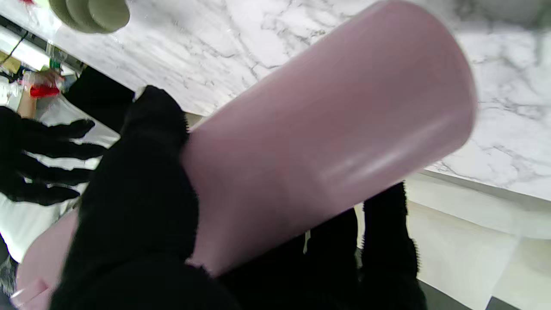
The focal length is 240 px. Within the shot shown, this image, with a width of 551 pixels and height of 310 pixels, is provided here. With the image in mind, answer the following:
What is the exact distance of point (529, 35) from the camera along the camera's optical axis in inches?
4.63

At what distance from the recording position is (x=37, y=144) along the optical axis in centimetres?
26.5

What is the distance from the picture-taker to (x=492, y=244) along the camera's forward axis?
1.340ft

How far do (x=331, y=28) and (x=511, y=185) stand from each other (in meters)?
0.299

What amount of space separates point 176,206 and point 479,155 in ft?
1.027

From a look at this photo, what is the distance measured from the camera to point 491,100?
17.0cm

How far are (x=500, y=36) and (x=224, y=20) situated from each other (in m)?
0.206

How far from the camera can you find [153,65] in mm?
468

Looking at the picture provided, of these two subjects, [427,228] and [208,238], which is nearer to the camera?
[208,238]

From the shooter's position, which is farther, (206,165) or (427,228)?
(427,228)

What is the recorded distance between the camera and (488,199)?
1.341ft

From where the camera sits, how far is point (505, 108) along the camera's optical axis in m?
0.171

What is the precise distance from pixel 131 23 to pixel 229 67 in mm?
149

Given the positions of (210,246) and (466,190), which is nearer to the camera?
(210,246)

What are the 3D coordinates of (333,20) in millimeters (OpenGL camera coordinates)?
(45, 102, -166)

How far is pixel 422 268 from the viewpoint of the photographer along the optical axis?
1.509 feet

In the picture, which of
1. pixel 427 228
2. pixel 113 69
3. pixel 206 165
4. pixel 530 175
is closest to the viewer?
pixel 206 165

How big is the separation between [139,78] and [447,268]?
849 mm

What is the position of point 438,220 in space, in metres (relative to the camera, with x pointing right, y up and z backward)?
(0.332, -0.110, -0.462)

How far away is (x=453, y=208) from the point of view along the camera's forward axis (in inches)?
17.49

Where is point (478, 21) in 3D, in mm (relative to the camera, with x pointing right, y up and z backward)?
(111, 76, -123)

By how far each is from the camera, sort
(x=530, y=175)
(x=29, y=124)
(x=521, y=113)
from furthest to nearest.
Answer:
(x=29, y=124), (x=530, y=175), (x=521, y=113)

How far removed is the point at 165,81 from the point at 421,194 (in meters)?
0.614
